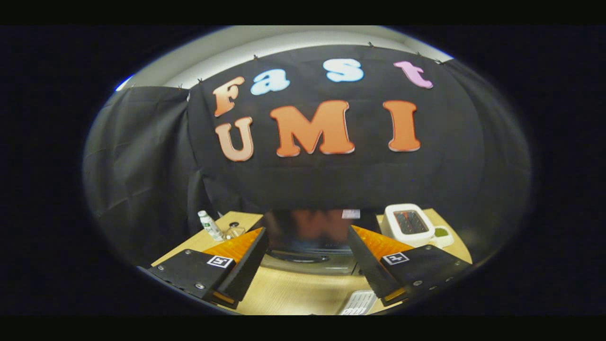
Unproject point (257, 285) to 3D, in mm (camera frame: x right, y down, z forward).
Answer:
(-149, 374, 336)

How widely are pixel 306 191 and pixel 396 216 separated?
1.619ft

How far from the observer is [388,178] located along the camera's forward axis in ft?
2.188

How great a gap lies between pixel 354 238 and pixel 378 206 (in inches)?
27.44

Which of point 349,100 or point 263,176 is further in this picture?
point 263,176

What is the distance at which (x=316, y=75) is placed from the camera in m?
0.585

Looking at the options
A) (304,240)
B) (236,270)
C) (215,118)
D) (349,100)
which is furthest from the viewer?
(215,118)

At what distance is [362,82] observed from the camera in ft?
1.782

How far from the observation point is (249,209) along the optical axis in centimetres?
102.7

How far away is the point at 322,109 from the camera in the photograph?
637mm

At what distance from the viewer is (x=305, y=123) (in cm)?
68.5

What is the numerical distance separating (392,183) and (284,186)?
1.856ft

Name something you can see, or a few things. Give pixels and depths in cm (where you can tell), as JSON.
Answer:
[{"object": "worktop", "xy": [293, 289], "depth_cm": 31.5}, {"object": "toaster oven", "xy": [310, 237], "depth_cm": 35.9}, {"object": "white toaster", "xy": [409, 223], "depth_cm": 37.3}, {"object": "dark handle bar", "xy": [303, 258]}]

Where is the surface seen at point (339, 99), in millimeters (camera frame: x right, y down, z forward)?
(146, -394, 603)

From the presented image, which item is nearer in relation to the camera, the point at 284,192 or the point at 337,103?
the point at 337,103

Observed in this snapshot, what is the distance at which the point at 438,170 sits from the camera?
57.0 centimetres

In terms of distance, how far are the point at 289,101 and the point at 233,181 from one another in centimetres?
69.3

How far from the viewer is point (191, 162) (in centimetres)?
101.2
